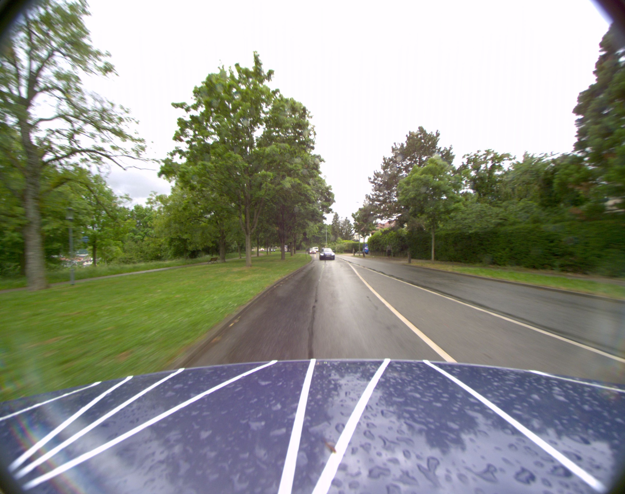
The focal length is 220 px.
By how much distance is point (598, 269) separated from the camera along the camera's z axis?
8.22m

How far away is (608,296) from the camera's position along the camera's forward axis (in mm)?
5828

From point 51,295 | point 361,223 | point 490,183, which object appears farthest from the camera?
point 361,223

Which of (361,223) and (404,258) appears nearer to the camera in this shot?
(404,258)

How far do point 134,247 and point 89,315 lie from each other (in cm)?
4844

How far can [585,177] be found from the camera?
825 cm

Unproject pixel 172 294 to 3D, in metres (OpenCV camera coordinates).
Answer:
(-4.85, 1.53, 7.54)

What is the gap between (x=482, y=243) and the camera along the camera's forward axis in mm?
13544

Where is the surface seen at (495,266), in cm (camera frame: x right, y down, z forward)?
(1083, 100, 1310)

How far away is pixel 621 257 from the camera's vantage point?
7598mm

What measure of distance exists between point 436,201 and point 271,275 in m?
10.6

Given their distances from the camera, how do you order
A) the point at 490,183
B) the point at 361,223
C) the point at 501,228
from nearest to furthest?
1. the point at 501,228
2. the point at 490,183
3. the point at 361,223

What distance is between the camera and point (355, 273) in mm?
13039

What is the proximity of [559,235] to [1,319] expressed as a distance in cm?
1868

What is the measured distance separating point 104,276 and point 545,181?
30.5 meters

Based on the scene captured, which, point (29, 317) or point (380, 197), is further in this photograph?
point (380, 197)

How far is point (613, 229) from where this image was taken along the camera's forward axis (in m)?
7.70

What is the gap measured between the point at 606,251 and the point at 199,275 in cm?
1748

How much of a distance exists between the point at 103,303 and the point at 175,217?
58.9ft

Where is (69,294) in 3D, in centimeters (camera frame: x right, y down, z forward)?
(-894, 166, 804)

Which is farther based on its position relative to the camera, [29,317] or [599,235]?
[599,235]

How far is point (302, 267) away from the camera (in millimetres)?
16646

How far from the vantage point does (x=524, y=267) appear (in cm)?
1108
